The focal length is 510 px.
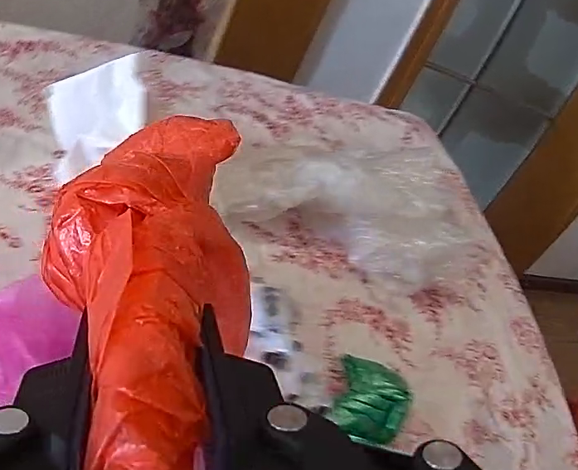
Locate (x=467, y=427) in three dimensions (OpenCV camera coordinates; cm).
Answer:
(12.0, 12.0, 29.7)

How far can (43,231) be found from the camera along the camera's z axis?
0.25 metres

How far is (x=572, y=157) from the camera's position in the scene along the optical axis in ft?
5.20

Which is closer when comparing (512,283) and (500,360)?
(500,360)

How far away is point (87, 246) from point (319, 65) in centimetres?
91.1

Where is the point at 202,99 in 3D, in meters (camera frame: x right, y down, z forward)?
(-0.068, -0.111, 0.404)

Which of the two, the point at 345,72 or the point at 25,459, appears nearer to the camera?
the point at 25,459

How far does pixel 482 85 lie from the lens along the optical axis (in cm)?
149.3

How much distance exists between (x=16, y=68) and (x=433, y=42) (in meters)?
0.84

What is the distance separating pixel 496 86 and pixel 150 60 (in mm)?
1395

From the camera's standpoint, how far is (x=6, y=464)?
0.06m

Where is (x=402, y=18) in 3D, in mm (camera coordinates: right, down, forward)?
(241, -407, 922)

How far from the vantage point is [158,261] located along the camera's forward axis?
0.11m

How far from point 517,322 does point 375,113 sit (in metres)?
0.25

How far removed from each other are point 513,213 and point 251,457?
1.96 m

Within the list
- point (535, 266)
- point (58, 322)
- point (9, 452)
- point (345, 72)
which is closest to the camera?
point (9, 452)

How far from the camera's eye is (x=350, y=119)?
48.7 centimetres

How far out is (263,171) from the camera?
318 mm

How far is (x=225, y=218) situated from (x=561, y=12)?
5.013ft

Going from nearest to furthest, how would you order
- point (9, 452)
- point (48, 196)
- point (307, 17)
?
point (9, 452) < point (48, 196) < point (307, 17)

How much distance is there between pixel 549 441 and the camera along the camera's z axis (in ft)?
1.06

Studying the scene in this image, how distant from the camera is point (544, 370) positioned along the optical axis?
14.68 inches

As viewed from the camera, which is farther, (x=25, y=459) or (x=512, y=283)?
(x=512, y=283)
